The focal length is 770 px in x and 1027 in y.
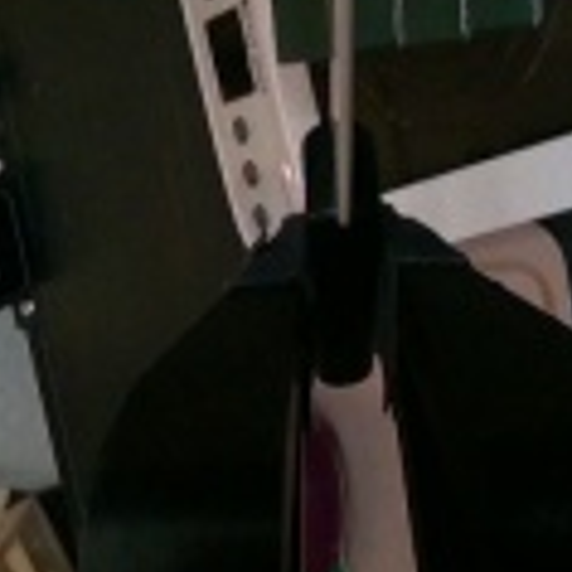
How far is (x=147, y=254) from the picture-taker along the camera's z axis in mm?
387

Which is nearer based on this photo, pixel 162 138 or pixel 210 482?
pixel 210 482

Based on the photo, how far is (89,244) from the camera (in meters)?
0.398

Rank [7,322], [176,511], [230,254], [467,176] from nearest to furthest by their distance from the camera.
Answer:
[176,511] → [467,176] → [230,254] → [7,322]

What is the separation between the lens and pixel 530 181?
29.1 centimetres

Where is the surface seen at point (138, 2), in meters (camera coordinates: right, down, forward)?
(-0.071, -0.102, 0.358)

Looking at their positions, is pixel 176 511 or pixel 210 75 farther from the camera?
pixel 210 75

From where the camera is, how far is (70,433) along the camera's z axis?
0.431 meters

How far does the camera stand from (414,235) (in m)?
0.124

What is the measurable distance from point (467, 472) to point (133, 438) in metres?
0.035

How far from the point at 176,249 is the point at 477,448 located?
0.311 meters

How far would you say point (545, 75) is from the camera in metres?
0.284

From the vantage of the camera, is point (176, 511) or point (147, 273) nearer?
point (176, 511)

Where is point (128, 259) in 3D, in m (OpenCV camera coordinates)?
(-0.080, -0.011, 0.391)

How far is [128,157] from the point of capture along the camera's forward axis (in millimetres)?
379

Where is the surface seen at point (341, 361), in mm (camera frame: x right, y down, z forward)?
(10, 9, 133)

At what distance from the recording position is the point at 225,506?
7.5 cm

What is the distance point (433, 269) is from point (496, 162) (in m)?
0.196

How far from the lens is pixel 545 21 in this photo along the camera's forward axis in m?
0.279

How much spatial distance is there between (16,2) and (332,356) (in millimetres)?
313

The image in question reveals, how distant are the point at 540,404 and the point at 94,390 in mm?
362

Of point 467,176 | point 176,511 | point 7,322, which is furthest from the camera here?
point 7,322
